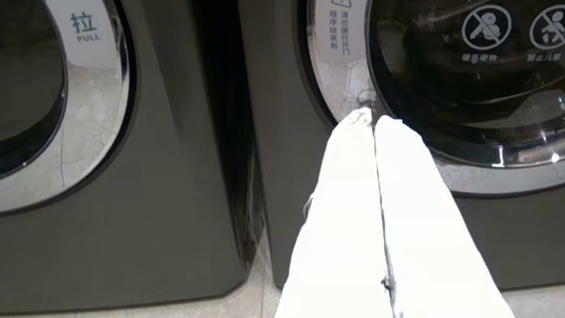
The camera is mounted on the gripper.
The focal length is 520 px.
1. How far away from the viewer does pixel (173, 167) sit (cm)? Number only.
72.4
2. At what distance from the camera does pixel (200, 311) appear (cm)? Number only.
96.9
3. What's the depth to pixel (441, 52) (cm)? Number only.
58.6
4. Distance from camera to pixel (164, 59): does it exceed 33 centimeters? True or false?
True
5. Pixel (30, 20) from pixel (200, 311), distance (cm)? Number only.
58.9
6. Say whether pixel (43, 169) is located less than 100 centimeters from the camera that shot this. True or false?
True
